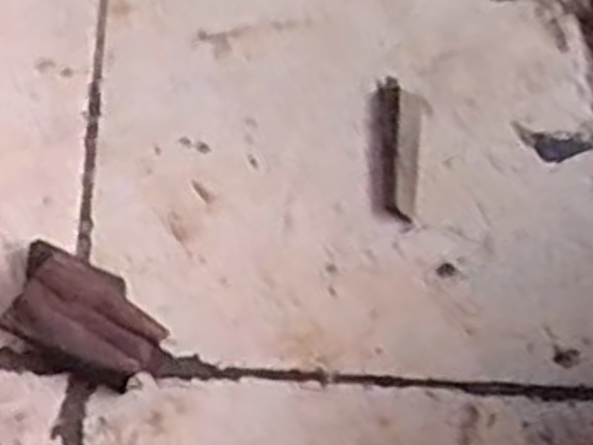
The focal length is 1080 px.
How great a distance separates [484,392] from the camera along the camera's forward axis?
780mm

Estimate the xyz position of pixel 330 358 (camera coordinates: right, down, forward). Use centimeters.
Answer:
(2.2, 9.4, 77.4)

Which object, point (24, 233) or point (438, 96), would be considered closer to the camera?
point (24, 233)

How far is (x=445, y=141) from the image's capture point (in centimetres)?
86.2

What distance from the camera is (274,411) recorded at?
747 millimetres

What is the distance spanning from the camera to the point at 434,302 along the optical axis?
799mm

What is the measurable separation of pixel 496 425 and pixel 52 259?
1.055ft

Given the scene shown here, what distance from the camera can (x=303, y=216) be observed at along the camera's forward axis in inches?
31.85

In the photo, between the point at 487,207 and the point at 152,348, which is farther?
the point at 487,207

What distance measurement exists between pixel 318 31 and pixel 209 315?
0.263 m

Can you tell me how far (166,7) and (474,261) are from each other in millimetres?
319

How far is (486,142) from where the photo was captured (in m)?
0.871

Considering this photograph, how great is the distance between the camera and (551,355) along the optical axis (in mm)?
797

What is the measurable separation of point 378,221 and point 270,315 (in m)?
0.110

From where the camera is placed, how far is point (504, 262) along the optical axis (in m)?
0.820

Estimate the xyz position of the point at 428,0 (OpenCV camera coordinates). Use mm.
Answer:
(108, -185, 920)

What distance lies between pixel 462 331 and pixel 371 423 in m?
0.099

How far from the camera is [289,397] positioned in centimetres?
75.5

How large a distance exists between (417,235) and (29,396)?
305 millimetres

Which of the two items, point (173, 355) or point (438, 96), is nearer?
point (173, 355)

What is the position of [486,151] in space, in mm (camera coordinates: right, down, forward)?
(144, -56, 867)
